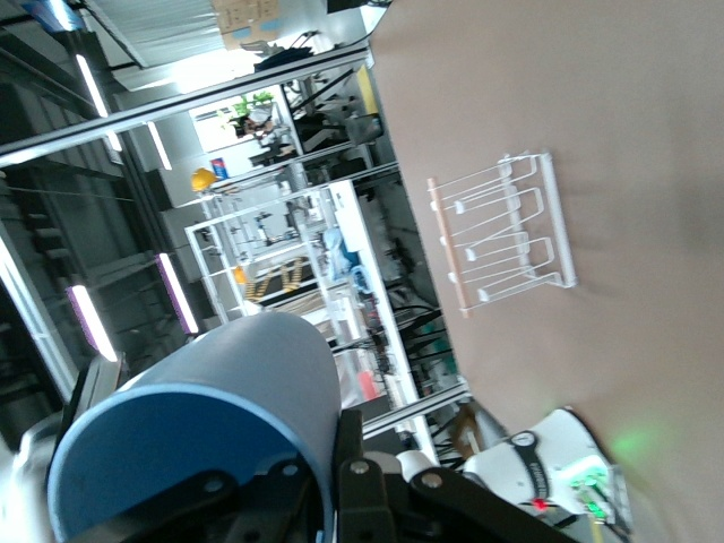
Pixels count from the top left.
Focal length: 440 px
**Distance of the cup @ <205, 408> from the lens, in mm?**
186 millimetres

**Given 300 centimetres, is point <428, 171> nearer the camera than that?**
yes

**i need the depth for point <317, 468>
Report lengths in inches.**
4.6 inches

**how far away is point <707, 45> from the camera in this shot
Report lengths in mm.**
421 millimetres

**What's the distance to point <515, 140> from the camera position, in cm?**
78.7 centimetres

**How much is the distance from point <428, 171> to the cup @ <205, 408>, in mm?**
1154 millimetres

